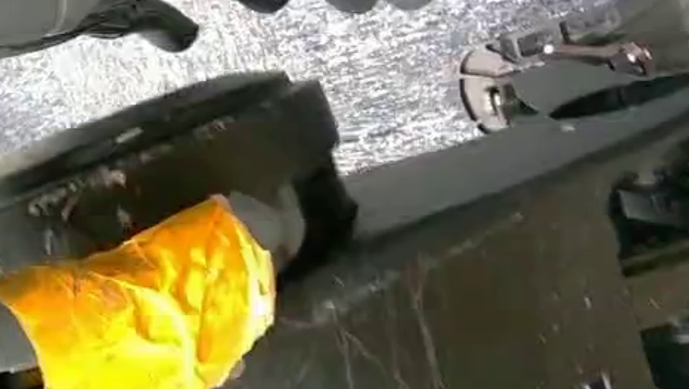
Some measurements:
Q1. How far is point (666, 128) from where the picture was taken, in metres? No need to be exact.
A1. Roughly 0.21 m

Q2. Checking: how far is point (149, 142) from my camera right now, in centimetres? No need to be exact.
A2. Roughly 12 cm

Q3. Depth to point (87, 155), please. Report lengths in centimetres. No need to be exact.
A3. Roughly 12 cm

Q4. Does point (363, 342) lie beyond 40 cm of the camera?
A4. No

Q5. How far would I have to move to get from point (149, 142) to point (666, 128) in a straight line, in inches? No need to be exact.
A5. Roughly 6 in

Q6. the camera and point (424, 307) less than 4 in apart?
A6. No

